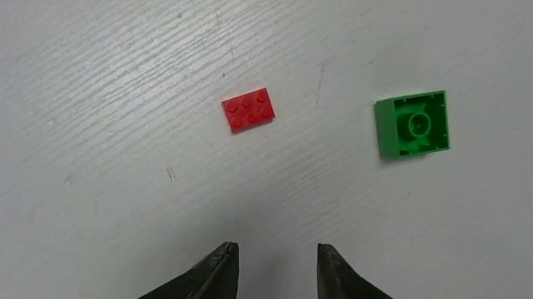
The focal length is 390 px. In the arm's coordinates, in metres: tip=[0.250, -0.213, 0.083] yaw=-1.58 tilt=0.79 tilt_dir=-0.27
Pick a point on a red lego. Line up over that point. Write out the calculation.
Red lego: pixel (249, 110)
Where the gripper would land: (251, 222)
Error right in the image ≈ -0.002 m
Error up in the image ≈ 0.059 m
Image right, in the arm's axes = (cos(yaw), sin(yaw)) = (cos(-1.58), sin(-1.58)) = (-0.009, -1.000)
Image up, in the arm's axes = (-sin(yaw), cos(yaw)) = (1.000, -0.009)
Move = error right × image right + error up × image up = -0.002 × (-0.009, -1.000) + 0.059 × (1.000, -0.009) = (0.059, 0.001) m
Target = tip + move = (0.250, -0.213) + (0.059, 0.001) = (0.309, -0.212) m
Distance to move = √(0.059² + 0.001²) = 0.059 m
Already lined up (within 0.02 m)? 0.059 ≥ 0.02, so no
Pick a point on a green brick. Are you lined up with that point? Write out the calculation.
Green brick: pixel (411, 121)
Where the gripper would land: (251, 222)
Error right in the image ≈ 0.086 m
Error up in the image ≈ 0.055 m
Image right, in the arm's axes = (cos(yaw), sin(yaw)) = (cos(-1.58), sin(-1.58)) = (-0.009, -1.000)
Image up, in the arm's axes = (-sin(yaw), cos(yaw)) = (1.000, -0.009)
Move = error right × image right + error up × image up = 0.086 × (-0.009, -1.000) + 0.055 × (1.000, -0.009) = (0.054, -0.086) m
Target = tip + move = (0.250, -0.213) + (0.054, -0.086) = (0.304, -0.299) m
Distance to move = √(0.054² + (-0.086)²) = 0.102 m
Lined up (within 0.02 m)? 0.102 ≥ 0.02, so no
